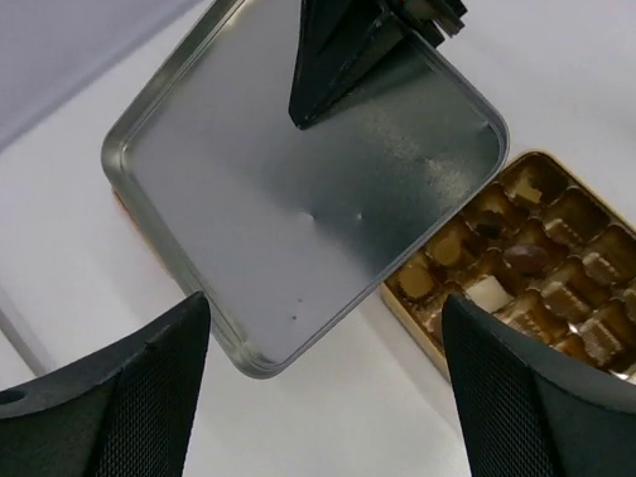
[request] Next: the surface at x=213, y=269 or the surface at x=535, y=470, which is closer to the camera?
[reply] surface at x=535, y=470
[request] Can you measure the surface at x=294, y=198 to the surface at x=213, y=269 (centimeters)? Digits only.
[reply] 6.2
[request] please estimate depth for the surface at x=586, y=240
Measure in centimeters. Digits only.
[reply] 38.7
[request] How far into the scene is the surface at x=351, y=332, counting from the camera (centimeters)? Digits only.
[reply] 43.4
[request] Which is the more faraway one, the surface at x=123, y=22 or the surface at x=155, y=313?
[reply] surface at x=123, y=22
